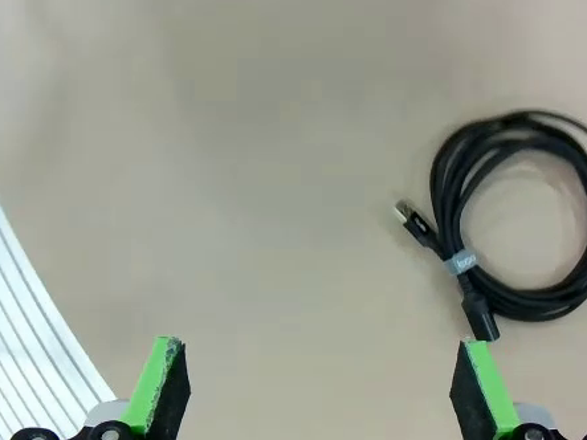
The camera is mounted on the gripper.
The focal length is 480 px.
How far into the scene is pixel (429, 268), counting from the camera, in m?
Around 0.311 meters.
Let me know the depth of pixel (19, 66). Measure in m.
About 0.388 meters.
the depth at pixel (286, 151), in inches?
Its depth is about 13.1 inches.
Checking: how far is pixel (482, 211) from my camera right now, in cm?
It's 30.6 centimeters away.
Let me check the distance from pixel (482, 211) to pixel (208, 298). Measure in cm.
Estimated: 20.1 centimeters.
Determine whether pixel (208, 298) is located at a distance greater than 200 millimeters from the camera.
yes
